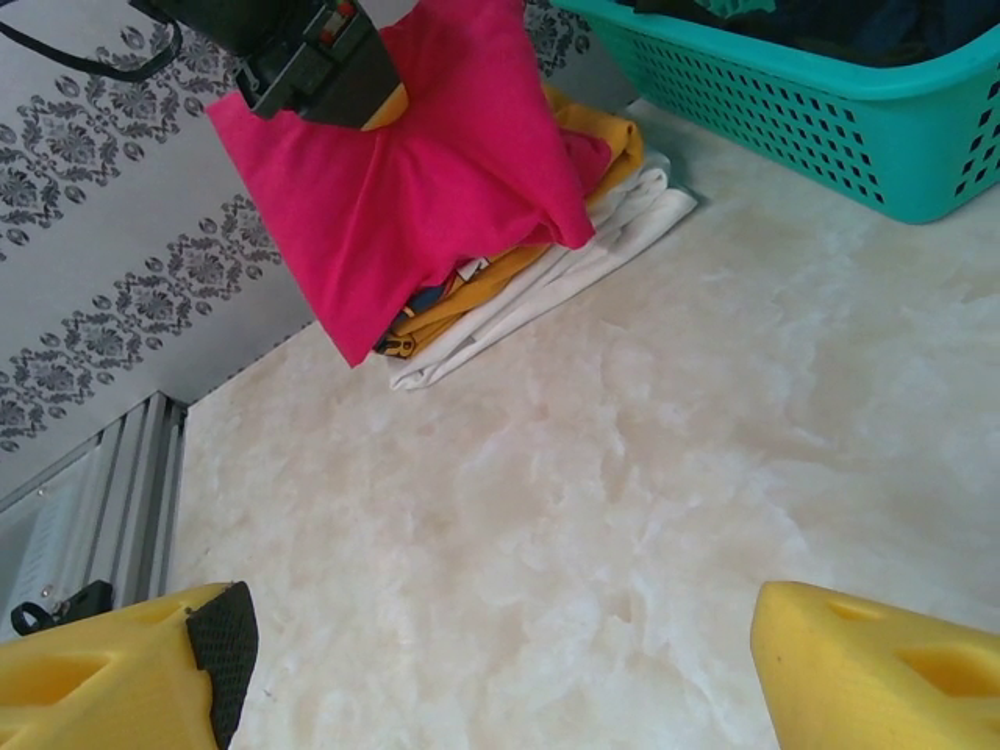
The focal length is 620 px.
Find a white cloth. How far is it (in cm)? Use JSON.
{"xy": [644, 207], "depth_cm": 38.8}
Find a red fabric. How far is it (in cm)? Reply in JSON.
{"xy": [372, 214], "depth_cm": 35.5}
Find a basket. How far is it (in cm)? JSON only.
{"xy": [900, 139], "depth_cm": 25.1}
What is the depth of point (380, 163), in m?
0.347
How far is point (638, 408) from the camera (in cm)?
31.6
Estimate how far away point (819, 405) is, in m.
0.270
